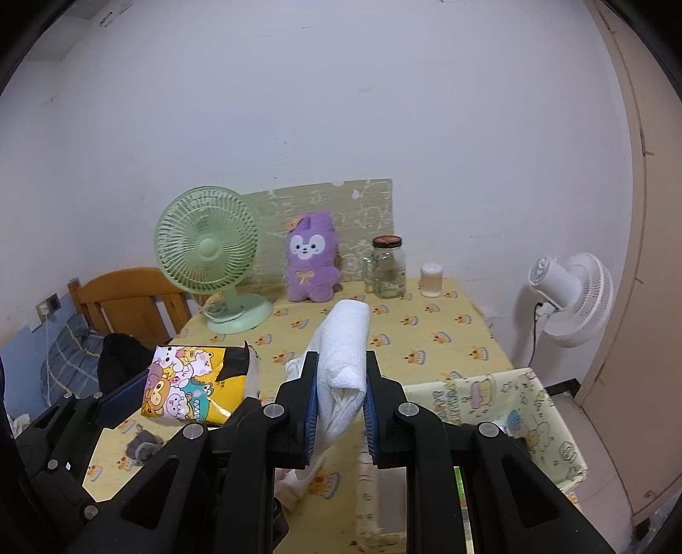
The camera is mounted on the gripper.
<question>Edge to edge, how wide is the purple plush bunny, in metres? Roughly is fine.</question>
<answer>0.12</answer>
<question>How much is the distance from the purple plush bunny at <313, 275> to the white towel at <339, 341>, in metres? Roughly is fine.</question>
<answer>0.53</answer>
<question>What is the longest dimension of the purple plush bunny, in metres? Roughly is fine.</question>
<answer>0.23</answer>
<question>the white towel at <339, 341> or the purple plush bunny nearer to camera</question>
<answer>white towel</answer>
